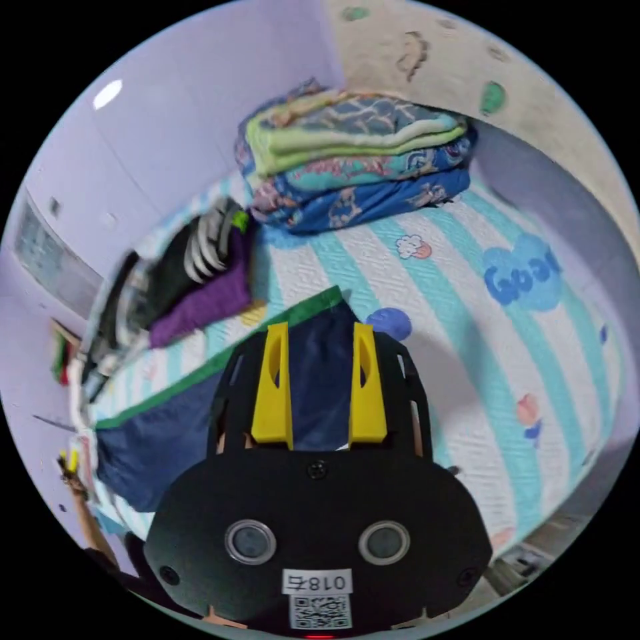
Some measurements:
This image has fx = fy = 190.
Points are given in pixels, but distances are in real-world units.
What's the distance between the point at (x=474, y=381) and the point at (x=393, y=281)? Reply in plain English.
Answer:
The real-world distance between the point at (x=474, y=381) and the point at (x=393, y=281) is approximately 7.8 inches.
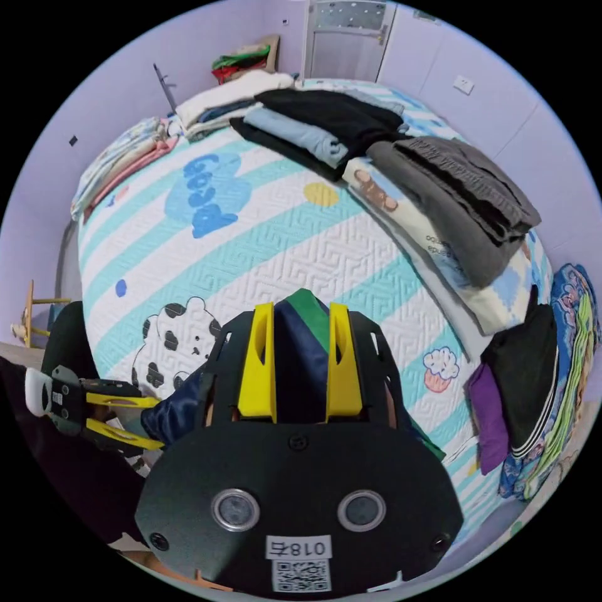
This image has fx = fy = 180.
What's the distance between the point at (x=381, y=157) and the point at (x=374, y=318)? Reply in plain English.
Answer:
The real-world distance between the point at (x=381, y=157) and the point at (x=374, y=318) is approximately 8.7 inches.
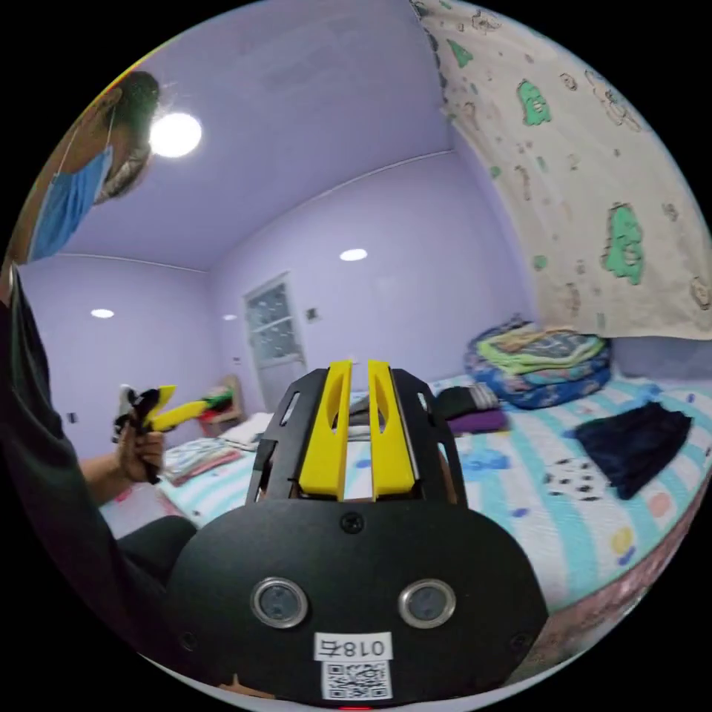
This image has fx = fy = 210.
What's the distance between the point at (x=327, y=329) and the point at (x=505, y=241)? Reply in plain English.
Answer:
The real-world distance between the point at (x=327, y=329) and the point at (x=505, y=241) is approximately 70.1 inches.
